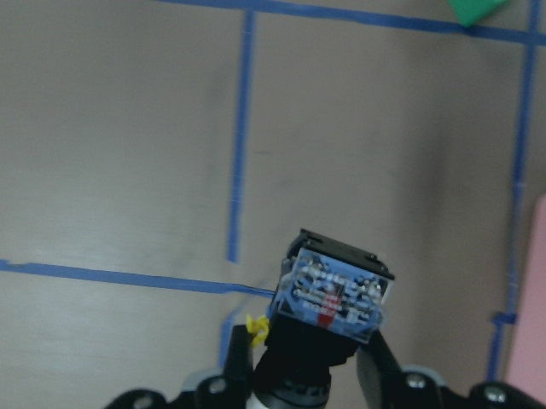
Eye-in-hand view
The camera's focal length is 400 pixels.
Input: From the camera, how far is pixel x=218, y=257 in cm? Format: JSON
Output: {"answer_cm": 33.9}
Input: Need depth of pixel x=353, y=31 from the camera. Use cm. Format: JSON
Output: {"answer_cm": 32.6}
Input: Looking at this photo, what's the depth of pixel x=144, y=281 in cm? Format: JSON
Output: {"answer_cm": 33.9}
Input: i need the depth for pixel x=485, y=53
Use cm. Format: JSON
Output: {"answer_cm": 32.8}
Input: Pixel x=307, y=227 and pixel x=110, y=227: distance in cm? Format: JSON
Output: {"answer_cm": 16.7}
